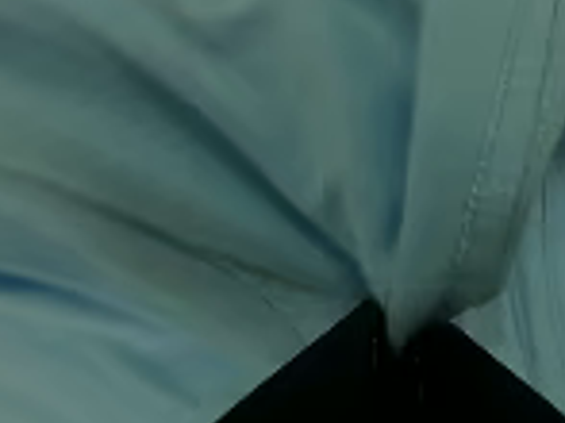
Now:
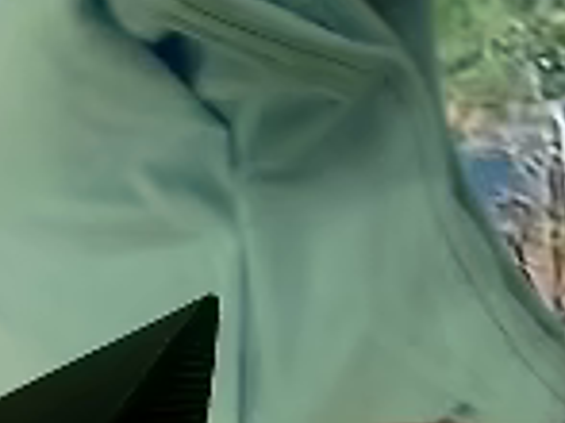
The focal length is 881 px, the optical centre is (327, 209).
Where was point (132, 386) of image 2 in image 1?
on the gripper
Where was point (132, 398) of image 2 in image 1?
on the gripper
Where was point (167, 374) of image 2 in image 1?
on the gripper
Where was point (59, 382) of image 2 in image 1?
on the gripper
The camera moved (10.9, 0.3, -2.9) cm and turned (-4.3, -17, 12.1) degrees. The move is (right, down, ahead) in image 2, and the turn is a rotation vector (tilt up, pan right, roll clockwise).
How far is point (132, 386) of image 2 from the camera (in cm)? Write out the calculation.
Same point in image 1: it moves with the camera, so can't triangulate
Estimated depth ≈ 13.5 cm
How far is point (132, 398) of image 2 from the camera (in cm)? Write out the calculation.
Same point in image 1: it moves with the camera, so can't triangulate
Estimated depth ≈ 13.3 cm
